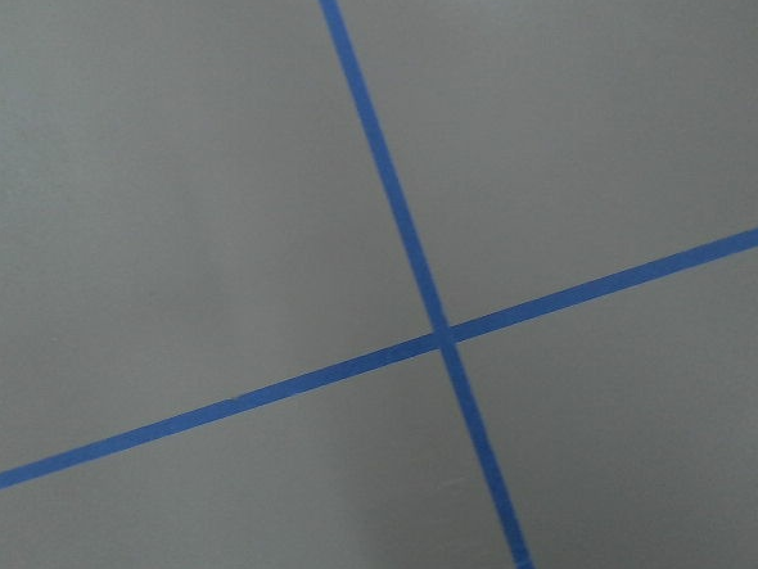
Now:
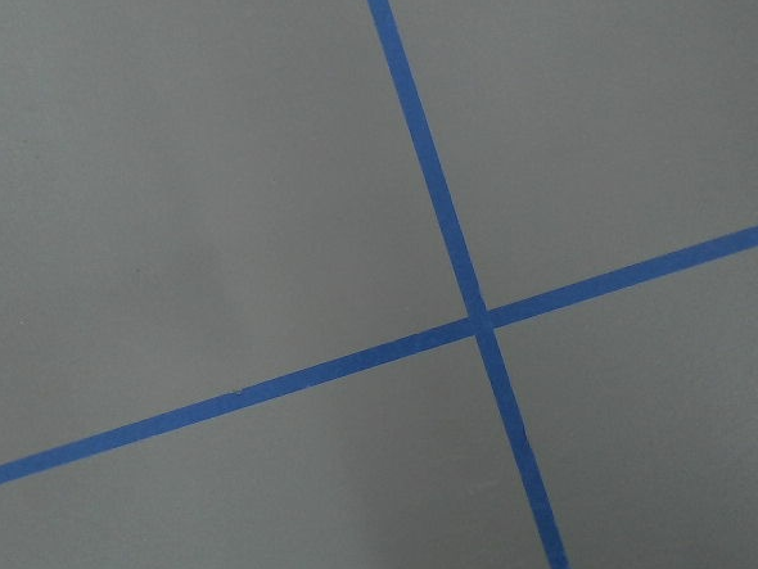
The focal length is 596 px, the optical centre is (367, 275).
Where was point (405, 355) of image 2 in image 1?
[379, 366]
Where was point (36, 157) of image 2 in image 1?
[71, 199]
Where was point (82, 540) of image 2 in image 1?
[103, 528]
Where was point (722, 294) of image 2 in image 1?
[658, 311]
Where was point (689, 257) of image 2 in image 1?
[627, 278]
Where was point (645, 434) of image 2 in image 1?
[593, 437]
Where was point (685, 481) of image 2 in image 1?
[631, 479]
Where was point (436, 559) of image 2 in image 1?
[408, 549]
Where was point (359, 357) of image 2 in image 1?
[339, 368]
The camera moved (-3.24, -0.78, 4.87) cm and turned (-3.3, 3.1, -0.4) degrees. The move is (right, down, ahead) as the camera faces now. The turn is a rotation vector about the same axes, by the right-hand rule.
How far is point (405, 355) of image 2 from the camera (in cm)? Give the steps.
Match in image 1: (379, 366)
Lens distortion: small
Without the rotation = (379, 366) rotated by (3.3, -3.1, 0.4) degrees = (346, 331)
Disparity in x = 346 - 405 = -59 px
Pixels from centre = 346 - 367 = -21 px
Depth = (focal length * move right - pixels from centre * move ahead) / disparity = (596 * (-3.24) - (-21) * 4.87) / (-59) = (-1931.04 - (-102.27)) / (-59) = -1828.77 / (-59) = 31.0 cm
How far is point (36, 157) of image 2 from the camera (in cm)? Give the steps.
Match in image 1: (71, 199)
Lens distortion: small
Without the rotation = (71, 199) rotated by (3.3, -3.1, 0.4) degrees = (27, 159)
Disparity in x = 27 - 36 = -9 px, too small to triangulate
Depth by eye ~ 32.0 cm
